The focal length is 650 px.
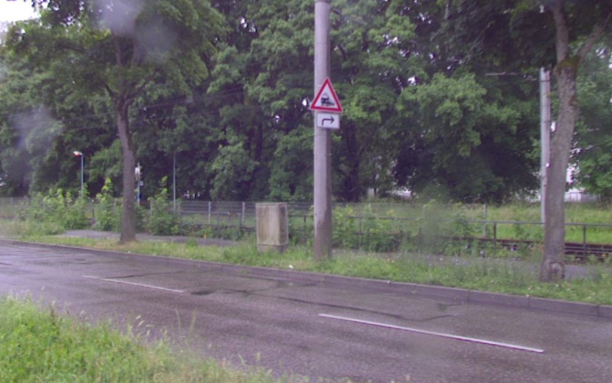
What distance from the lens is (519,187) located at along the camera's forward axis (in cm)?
3501

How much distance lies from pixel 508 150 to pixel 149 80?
25218mm

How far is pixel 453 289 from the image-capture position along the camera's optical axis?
11.3m

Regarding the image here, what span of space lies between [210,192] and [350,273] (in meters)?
28.6

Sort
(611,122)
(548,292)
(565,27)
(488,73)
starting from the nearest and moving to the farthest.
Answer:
(548,292) < (565,27) < (611,122) < (488,73)

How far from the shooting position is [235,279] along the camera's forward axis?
14.7m

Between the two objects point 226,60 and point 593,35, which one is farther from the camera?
point 226,60

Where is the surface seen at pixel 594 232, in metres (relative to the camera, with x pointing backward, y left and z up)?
(-23.68, -10.05, -1.40)

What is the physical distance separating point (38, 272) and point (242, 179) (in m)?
28.2

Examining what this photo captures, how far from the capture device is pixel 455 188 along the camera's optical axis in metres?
33.9

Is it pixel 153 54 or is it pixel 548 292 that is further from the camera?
pixel 153 54

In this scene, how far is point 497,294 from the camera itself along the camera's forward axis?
10.8m

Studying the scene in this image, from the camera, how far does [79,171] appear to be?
51.0 m

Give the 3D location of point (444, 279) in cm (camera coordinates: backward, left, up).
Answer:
(-1184, -245, -152)

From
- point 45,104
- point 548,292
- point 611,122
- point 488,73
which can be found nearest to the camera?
point 548,292

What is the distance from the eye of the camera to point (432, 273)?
1229 centimetres

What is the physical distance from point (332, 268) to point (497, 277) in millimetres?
3513

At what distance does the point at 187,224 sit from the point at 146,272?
9.19 meters

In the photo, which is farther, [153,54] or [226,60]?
[226,60]

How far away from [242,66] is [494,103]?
1362 centimetres

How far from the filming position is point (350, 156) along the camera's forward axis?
125ft

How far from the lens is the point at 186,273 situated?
16.0m

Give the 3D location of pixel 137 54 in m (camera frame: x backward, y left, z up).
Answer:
(-19.98, 5.26, 4.17)
